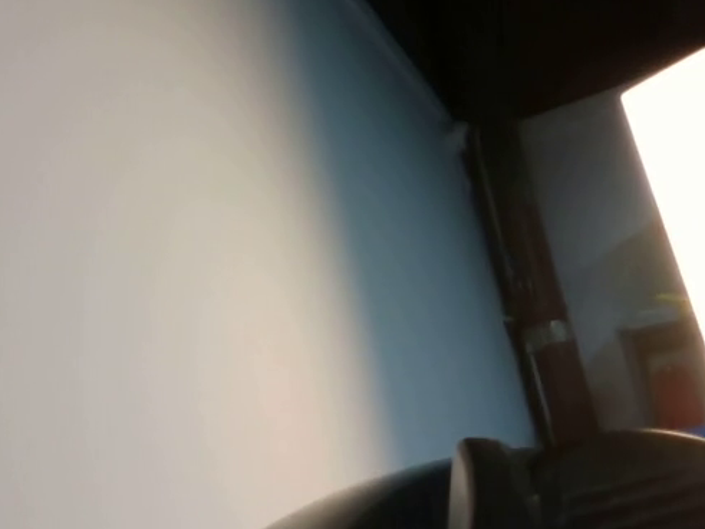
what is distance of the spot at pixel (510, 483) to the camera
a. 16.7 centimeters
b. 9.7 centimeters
b.
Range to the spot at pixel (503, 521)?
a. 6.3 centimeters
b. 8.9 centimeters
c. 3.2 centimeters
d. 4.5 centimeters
b.
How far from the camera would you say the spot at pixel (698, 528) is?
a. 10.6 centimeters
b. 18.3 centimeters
a.
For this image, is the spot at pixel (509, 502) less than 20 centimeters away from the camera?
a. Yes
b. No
a.
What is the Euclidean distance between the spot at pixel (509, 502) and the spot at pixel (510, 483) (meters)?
0.005 meters
